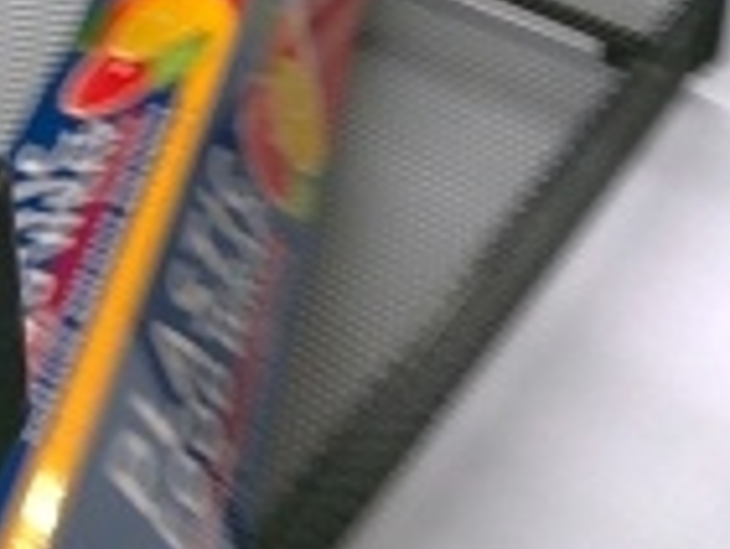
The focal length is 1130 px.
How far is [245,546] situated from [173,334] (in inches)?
1.79

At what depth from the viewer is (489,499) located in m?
0.28

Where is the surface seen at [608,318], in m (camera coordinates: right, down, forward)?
(0.064, 0.011, 0.304)

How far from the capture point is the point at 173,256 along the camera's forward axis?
0.706ft

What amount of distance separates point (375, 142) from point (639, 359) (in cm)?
10.4

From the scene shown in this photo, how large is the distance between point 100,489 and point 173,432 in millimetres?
25

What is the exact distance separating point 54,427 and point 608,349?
163 mm

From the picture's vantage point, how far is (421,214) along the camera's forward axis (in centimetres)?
32.9

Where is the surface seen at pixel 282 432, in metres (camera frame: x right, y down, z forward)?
(-0.022, 0.040, 0.297)

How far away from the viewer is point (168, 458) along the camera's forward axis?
0.666ft

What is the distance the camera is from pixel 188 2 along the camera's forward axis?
263 millimetres

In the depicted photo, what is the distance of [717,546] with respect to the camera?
269 millimetres

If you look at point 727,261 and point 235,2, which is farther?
point 727,261

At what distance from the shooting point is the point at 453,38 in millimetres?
366

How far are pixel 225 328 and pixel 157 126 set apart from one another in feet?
0.14

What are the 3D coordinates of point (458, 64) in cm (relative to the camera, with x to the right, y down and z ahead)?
(3.0, -6.8, 36.0)

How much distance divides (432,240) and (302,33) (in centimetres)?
7.1

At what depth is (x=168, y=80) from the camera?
24.3 cm

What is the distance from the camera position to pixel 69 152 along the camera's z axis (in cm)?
23.3
